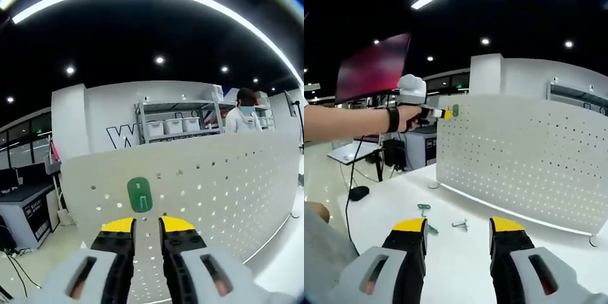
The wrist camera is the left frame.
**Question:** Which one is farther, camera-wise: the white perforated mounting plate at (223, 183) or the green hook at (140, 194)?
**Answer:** white perforated mounting plate

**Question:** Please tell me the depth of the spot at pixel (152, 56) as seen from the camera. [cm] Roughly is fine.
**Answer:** 214

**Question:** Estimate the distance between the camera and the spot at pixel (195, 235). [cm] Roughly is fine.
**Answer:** 6

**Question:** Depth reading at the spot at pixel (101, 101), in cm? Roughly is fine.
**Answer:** 243

